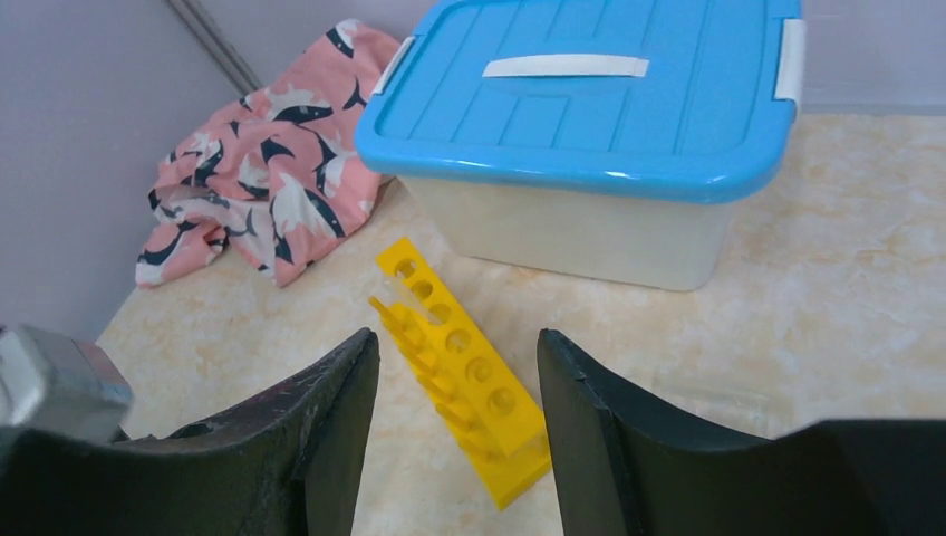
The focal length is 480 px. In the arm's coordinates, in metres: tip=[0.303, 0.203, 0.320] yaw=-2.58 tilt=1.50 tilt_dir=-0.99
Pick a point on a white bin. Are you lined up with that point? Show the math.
White bin: at (576, 128)
Spot straight below the gripper: (576, 512)
Offset right in the image ≈ 0.051 m
Offset up in the image ≈ 0.220 m
Image right, in the arm's axes = (cos(yaw), sin(yaw)) = (cos(-2.58), sin(-2.58)) = (-0.846, -0.533)
Image up, in the arm's axes = (-sin(yaw), cos(yaw)) = (0.533, -0.846)
Move = offset right × image right + offset up × image up = 0.051 × (-0.846, -0.533) + 0.220 × (0.533, -0.846) = (0.074, -0.213) m
New position = tip + move = (0.303, 0.203) + (0.074, -0.213) = (0.377, -0.010) m
Length of the move = √(0.074² + (-0.213)²) = 0.225 m
Lined up (within 0.02 m)? 0.225 ≥ 0.02, so no
